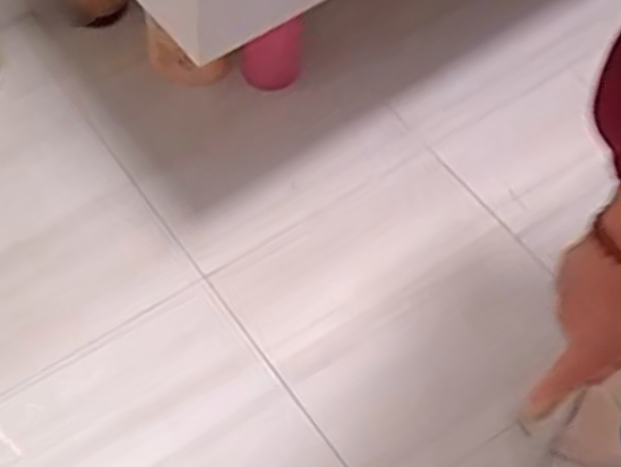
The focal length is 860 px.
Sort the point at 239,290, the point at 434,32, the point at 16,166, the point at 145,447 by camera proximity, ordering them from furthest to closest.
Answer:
the point at 434,32 > the point at 16,166 > the point at 239,290 > the point at 145,447

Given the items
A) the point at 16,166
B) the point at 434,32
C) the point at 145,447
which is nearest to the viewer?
the point at 145,447

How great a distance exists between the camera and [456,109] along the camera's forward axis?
3.421 feet

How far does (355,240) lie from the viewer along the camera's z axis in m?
0.940

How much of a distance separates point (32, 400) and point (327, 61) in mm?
537

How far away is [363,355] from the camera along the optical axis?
34.26 inches

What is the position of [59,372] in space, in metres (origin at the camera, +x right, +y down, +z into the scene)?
(-0.253, 0.139, 0.843)

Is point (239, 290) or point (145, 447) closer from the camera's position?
point (145, 447)

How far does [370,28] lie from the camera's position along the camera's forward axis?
1082mm

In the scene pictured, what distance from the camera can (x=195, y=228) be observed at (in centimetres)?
94.2

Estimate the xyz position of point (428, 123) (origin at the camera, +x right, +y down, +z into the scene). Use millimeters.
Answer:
(131, -123, 1026)

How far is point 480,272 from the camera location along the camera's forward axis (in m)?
0.921

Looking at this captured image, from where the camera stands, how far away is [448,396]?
33.33 inches

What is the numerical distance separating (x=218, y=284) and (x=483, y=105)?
1.252 feet

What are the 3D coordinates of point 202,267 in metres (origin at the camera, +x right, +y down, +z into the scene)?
(-0.117, 0.036, 0.919)

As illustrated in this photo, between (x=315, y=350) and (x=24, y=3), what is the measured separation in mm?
531

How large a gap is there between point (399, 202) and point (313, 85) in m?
0.213

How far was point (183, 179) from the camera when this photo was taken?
101.1 centimetres

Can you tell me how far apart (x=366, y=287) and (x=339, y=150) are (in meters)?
0.183

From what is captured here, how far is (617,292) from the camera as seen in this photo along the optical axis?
1.798 ft

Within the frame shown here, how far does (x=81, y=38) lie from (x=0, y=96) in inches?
5.06

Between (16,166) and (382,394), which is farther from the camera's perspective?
(16,166)
